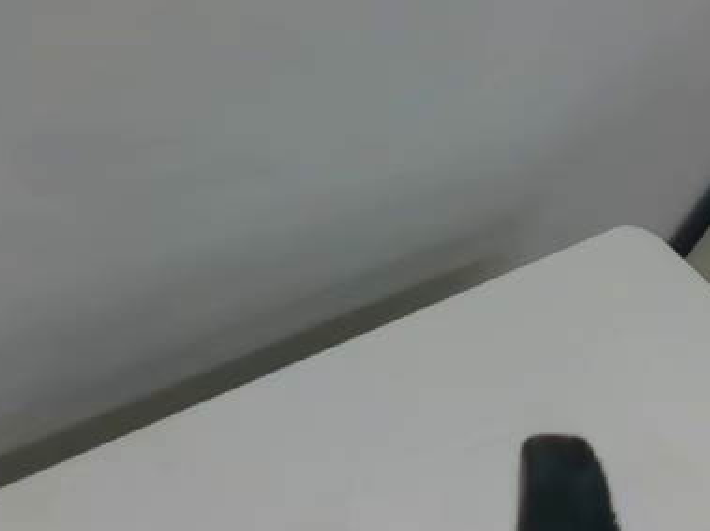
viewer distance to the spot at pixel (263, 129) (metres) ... 0.606
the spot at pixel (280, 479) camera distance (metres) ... 0.590
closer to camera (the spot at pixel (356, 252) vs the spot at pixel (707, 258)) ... spot at pixel (356, 252)
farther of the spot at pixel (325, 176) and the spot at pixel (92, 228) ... spot at pixel (325, 176)
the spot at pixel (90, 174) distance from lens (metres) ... 0.541
